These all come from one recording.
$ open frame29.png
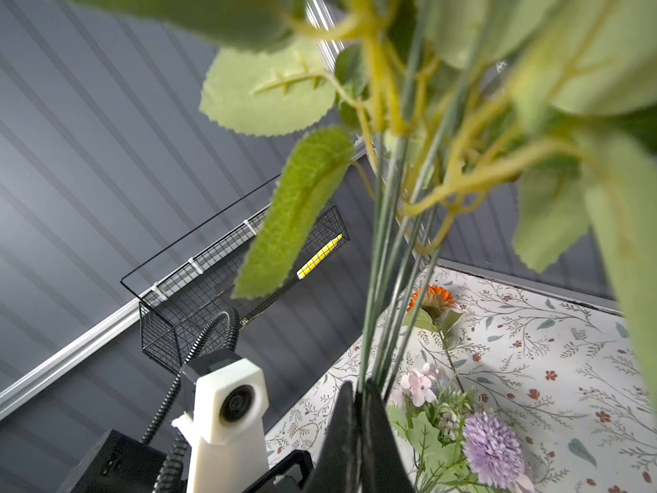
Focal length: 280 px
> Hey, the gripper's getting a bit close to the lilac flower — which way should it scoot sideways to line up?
right
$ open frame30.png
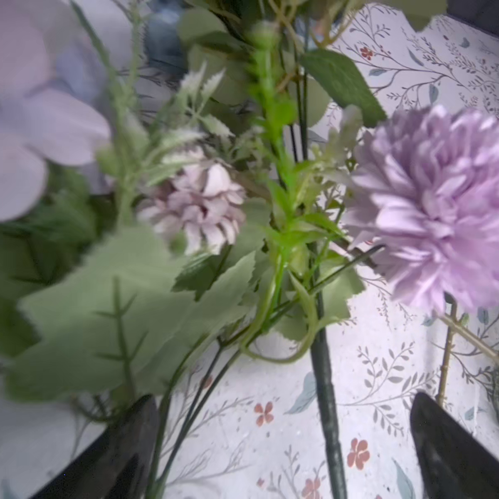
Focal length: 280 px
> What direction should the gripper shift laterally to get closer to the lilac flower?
right
